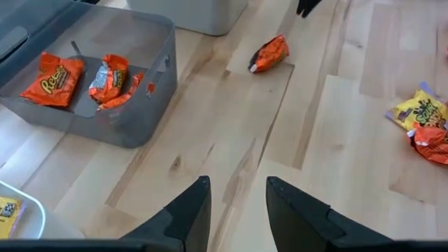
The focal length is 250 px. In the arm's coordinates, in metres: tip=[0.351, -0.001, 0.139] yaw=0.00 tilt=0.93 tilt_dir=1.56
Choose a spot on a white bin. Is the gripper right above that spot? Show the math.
White bin: at (46, 223)
Spot straight below the gripper: (226, 251)
Gap right in the picture: about -0.123 m
Gap up in the picture: about 0.004 m
Picture right, in the arm's axes = (cos(yaw), sin(yaw)) = (cos(0.00), sin(0.00)) = (1.000, 0.000)
Picture up, in the arm's axes = (-sin(yaw), cos(yaw)) = (0.000, 1.000)
Move = gap right * picture right + gap up * picture up = -0.123 * (1.000, 0.000) + 0.004 * (0.000, 1.000) = (-0.123, 0.004) m
Target = tip + move = (0.351, -0.001) + (-0.123, 0.004) = (0.228, 0.003) m
Length of the move = sqrt((-0.123)^2 + 0.004^2) = 0.123 m
Lined up (within 0.02 m)? 0.123 >= 0.02, so no
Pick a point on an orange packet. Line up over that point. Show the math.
Orange packet: at (50, 92)
Spot straight below the gripper: (226, 251)
Gap right in the picture: about -0.212 m
Gap up in the picture: about 0.177 m
Picture right, in the arm's axes = (cos(yaw), sin(yaw)) = (cos(0.00), sin(0.00)) = (1.000, 0.000)
Picture up, in the arm's axes = (-sin(yaw), cos(yaw)) = (0.000, 1.000)
Move = gap right * picture right + gap up * picture up = -0.212 * (1.000, 0.000) + 0.177 * (0.000, 1.000) = (-0.212, 0.177) m
Target = tip + move = (0.351, -0.001) + (-0.212, 0.177) = (0.139, 0.176) m
Length of the move = sqrt((-0.212)^2 + 0.177^2) = 0.276 m
Lined up already (within 0.02 m)? 0.276 >= 0.02, so no
